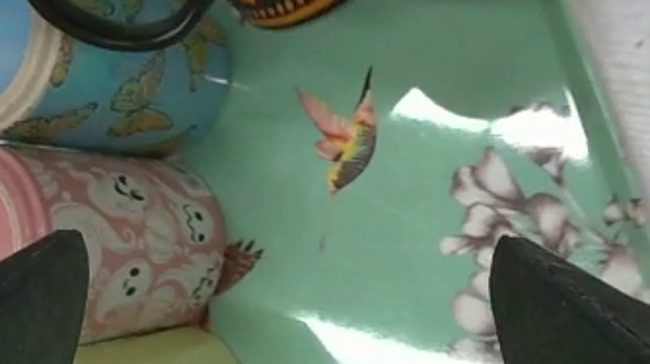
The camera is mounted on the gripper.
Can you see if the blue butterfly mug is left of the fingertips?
Yes.
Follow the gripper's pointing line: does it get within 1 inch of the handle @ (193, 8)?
No.
